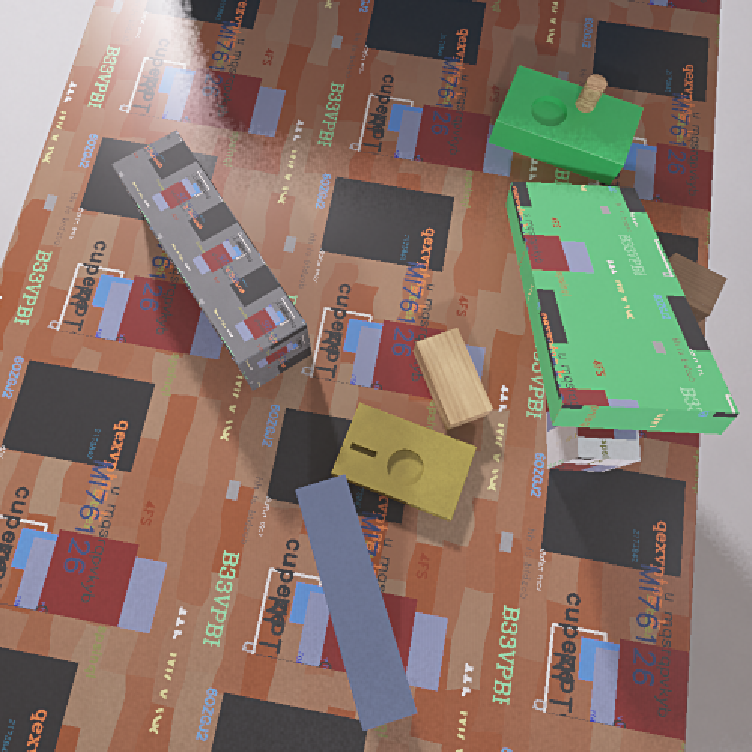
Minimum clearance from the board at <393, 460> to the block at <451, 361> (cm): 0.7cm
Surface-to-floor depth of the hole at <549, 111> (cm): 0.6cm
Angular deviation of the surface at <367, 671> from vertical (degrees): 90 deg
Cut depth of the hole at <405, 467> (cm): 0.4cm
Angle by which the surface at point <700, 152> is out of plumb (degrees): 90 deg
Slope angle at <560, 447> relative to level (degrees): 90 deg
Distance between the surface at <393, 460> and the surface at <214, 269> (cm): 18.7cm
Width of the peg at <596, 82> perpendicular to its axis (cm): 1.6cm
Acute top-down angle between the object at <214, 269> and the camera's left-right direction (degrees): 56 deg
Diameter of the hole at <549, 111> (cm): 3.0cm
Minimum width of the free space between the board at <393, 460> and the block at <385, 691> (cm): 0.9cm
